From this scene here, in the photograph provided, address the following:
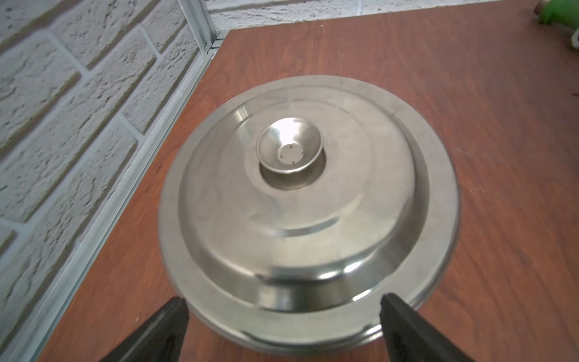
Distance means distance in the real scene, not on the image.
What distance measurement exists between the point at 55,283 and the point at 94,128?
0.529 feet

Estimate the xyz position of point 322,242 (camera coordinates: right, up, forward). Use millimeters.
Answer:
(24, -35, 133)

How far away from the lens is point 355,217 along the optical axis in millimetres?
138

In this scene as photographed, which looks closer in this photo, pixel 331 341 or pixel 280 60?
pixel 331 341

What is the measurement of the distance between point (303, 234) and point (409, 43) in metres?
0.273

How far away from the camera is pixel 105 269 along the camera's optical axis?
0.556ft

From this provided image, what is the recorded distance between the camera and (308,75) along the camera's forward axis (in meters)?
0.247

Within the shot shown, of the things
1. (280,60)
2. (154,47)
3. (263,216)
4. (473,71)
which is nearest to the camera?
(263,216)

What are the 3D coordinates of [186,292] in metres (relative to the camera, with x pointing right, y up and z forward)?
(-0.063, -0.064, 0.129)

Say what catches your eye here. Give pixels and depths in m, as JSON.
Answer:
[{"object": "lid", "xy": [313, 201], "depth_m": 0.144}]

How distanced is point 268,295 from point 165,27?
0.410 m

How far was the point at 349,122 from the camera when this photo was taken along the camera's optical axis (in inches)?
6.91

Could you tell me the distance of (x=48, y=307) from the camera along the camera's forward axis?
18.9cm

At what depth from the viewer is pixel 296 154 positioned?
0.150m

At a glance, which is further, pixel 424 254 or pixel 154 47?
pixel 154 47

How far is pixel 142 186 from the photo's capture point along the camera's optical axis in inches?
8.22

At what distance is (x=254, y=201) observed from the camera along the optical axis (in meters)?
0.149

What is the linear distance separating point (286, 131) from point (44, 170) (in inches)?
9.74
